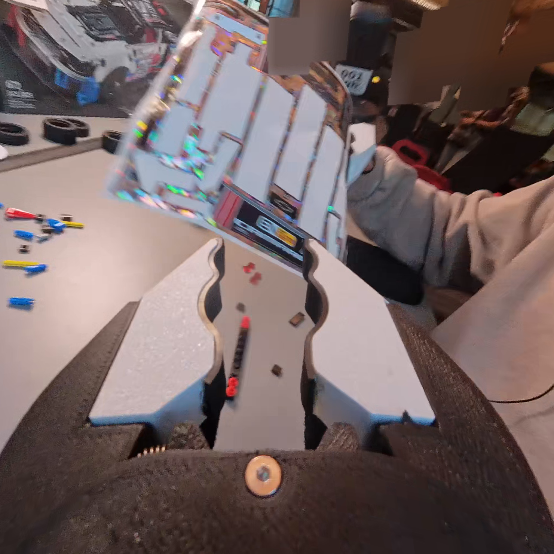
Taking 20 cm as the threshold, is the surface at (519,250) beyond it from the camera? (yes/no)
yes
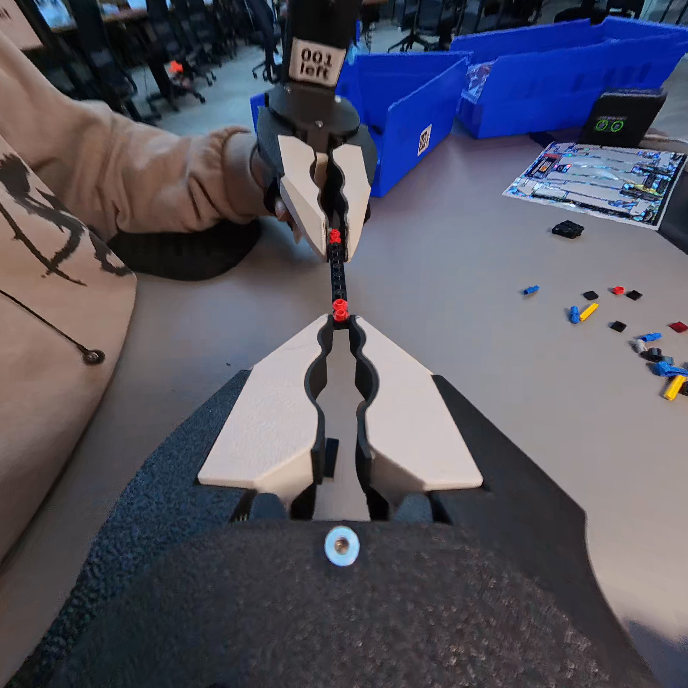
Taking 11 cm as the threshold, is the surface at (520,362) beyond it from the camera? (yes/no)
yes
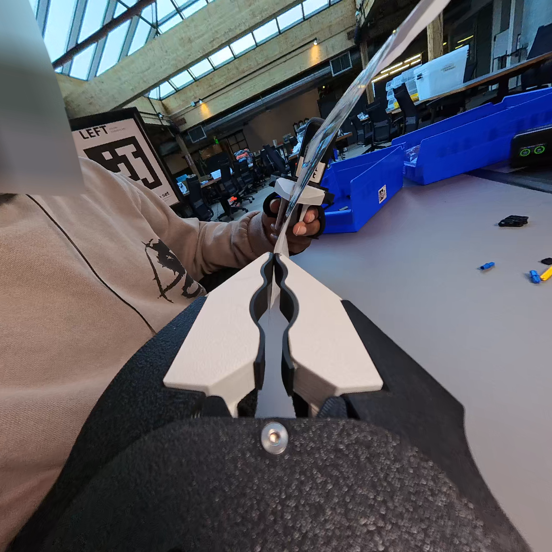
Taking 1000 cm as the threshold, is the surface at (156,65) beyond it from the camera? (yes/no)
no
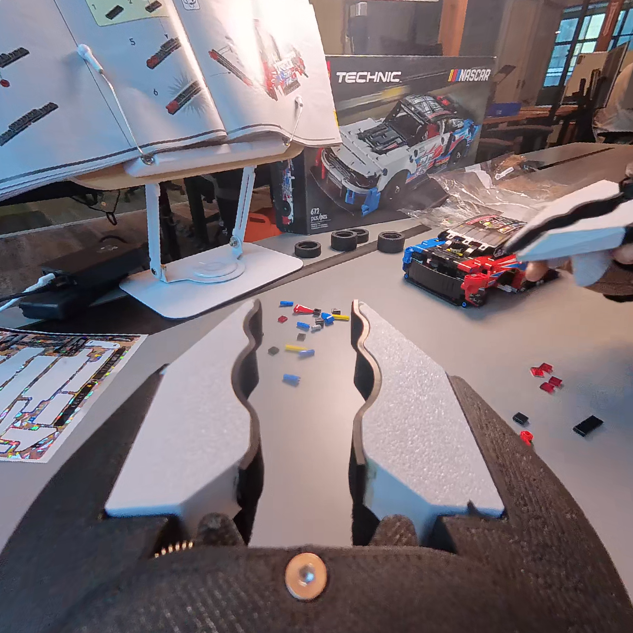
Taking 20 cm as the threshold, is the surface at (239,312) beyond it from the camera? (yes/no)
no
